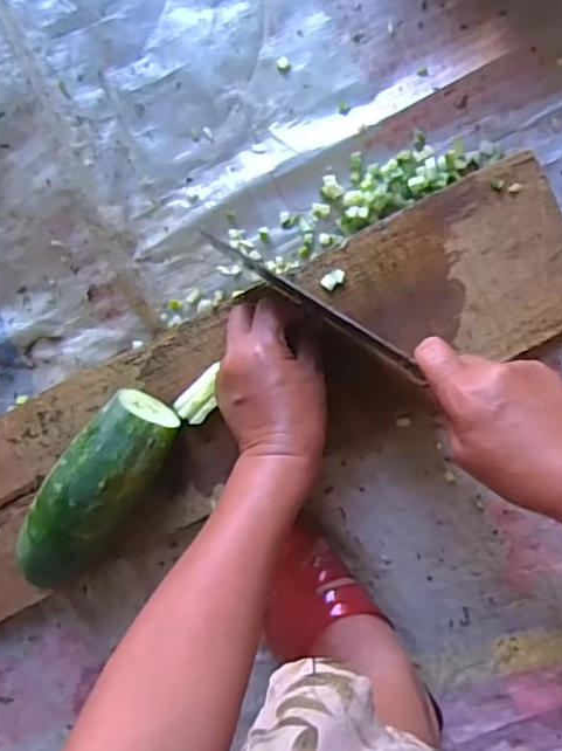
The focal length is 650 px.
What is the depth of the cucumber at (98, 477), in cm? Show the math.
Endpoints: (157, 398), (25, 579)
Physical span ~ 17.2 cm
Apparent span = sqrt((157 - 25)**2 + (579 - 398)**2) = 224 px
Distance from the camera = focal length * physical span / apparent span = 650 * 17.2 / 224 = 49.9 cm
